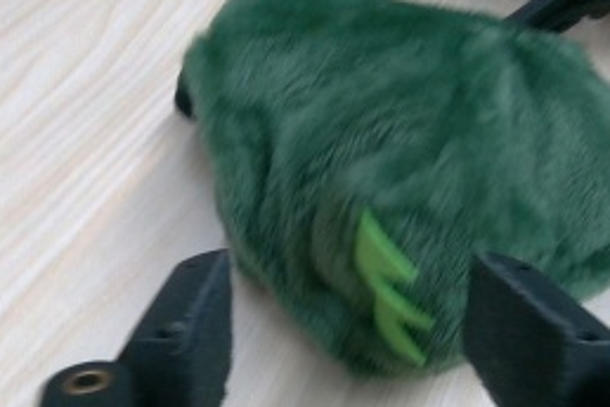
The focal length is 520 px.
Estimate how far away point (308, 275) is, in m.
0.166
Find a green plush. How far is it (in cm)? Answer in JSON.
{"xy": [424, 138], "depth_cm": 15.0}
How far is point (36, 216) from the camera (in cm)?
20.2
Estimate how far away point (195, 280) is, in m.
0.089
